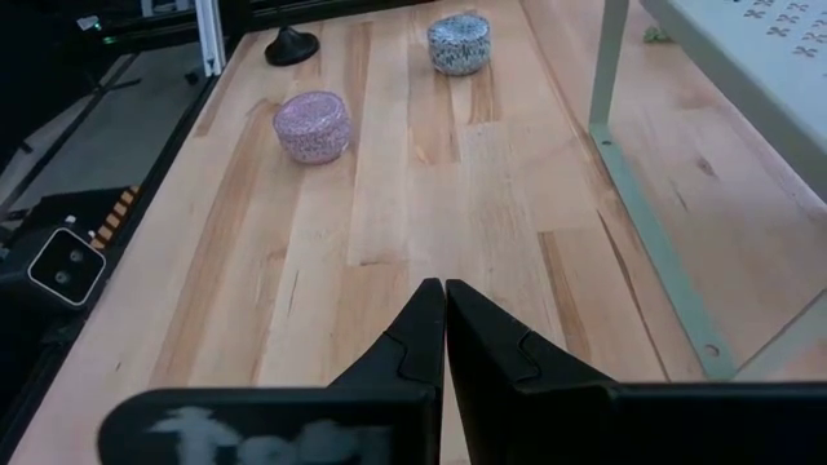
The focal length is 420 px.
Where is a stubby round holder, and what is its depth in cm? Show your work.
Pixel: (458, 32)
Opposite edges: (430, 47), (490, 42)
Apparent span = √((490 − 430)² + (47 − 42)²) = 60 px
True span ≈ 5.9 cm
Distance from the camera = focal length × true span / apparent span = 420 × 5.9 / 60 = 41.3 cm
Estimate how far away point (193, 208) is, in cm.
35.5
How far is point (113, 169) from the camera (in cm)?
194.0
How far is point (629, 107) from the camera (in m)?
0.354
